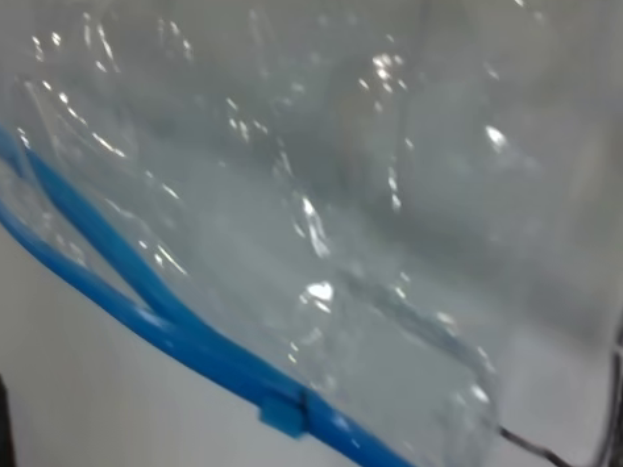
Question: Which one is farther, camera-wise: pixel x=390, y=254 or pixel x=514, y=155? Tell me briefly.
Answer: My answer is pixel x=390, y=254.

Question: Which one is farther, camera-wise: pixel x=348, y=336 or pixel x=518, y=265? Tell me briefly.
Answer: My answer is pixel x=348, y=336.

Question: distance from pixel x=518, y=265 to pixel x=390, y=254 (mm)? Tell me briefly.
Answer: The distance is about 37 millimeters.

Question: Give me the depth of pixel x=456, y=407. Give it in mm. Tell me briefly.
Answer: Close to 193 millimeters.

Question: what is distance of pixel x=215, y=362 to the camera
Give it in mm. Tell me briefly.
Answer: Depth: 190 millimeters.

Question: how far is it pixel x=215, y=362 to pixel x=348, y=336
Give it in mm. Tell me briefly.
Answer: About 43 millimeters apart.

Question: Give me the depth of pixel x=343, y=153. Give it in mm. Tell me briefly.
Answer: About 212 millimeters from the camera.

